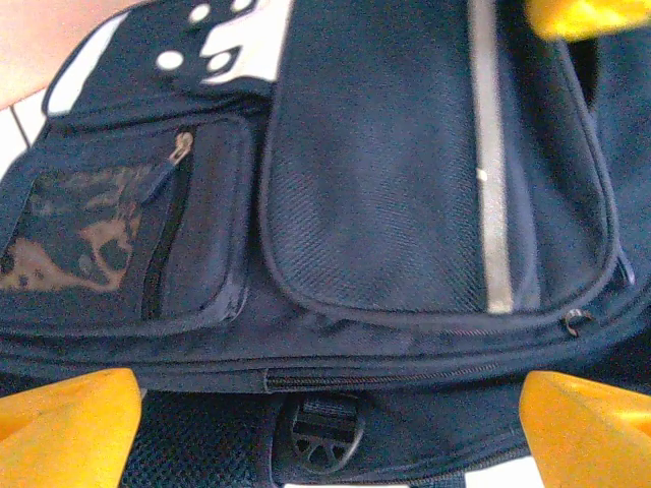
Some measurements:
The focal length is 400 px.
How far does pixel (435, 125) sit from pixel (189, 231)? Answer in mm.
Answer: 122mm
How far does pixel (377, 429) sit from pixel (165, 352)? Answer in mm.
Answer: 100mm
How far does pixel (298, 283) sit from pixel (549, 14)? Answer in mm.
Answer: 142mm
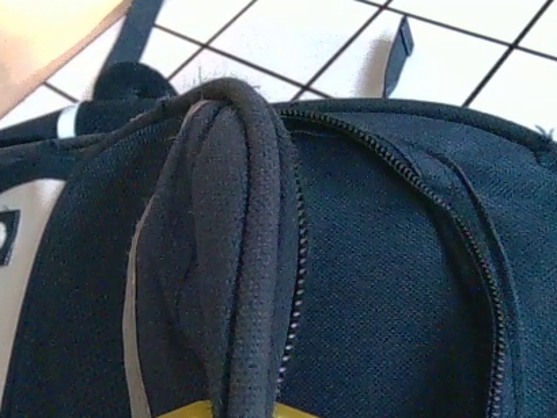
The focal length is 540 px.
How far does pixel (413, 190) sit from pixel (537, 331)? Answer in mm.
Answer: 50mm
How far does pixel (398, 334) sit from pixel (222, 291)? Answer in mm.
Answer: 80mm
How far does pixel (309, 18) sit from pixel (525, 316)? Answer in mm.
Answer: 340mm
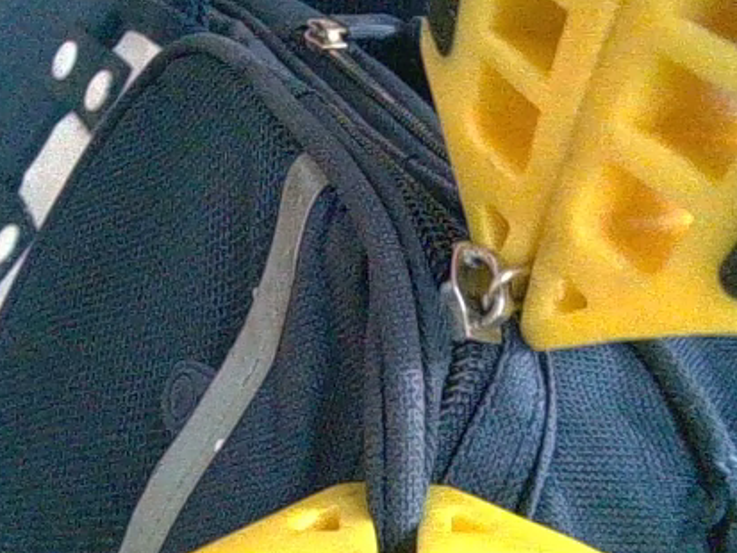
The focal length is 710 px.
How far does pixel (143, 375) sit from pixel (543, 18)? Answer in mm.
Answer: 97mm
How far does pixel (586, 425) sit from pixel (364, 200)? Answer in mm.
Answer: 43mm
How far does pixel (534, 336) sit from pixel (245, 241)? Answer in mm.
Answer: 53mm
